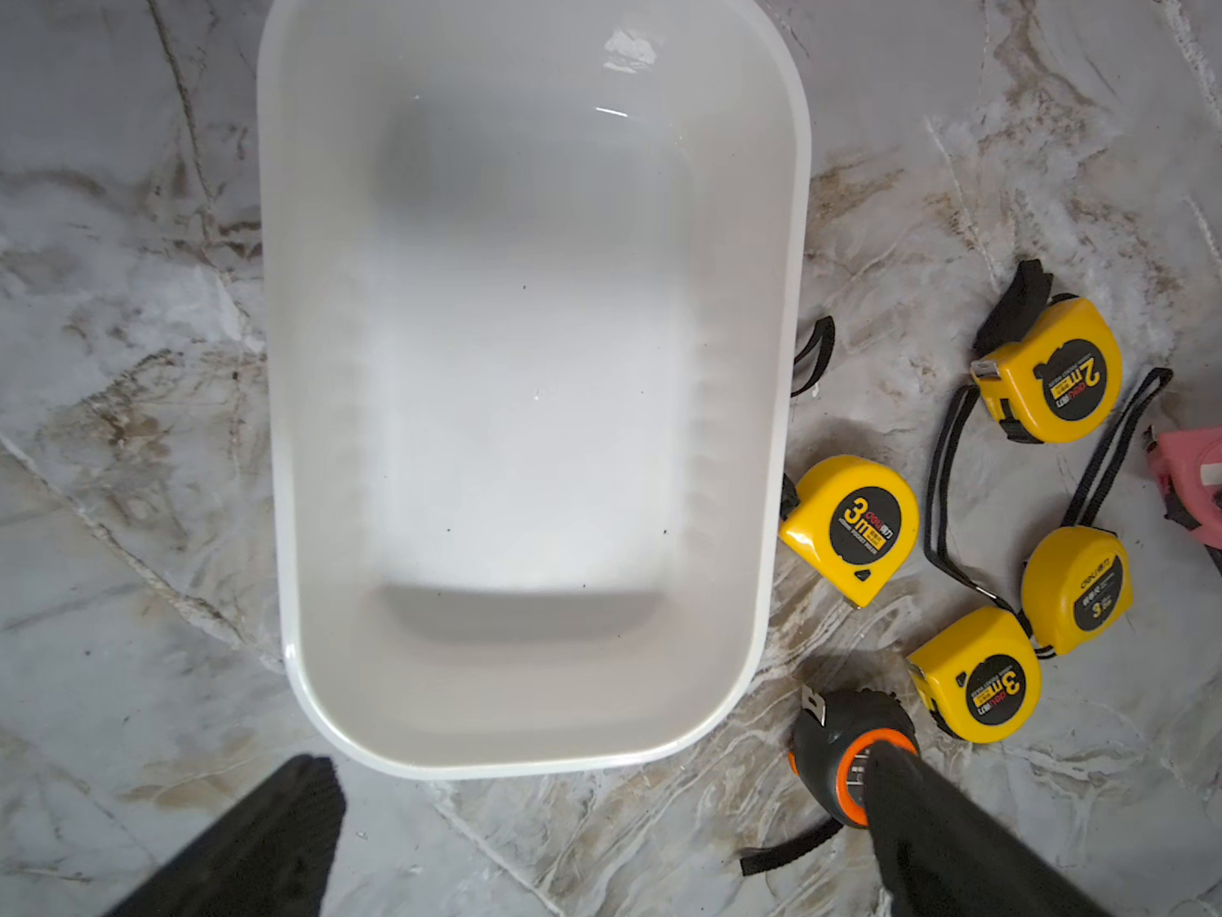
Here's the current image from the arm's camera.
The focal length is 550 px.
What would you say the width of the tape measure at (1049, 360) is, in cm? 6.9 cm
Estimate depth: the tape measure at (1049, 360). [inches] 9.9 in
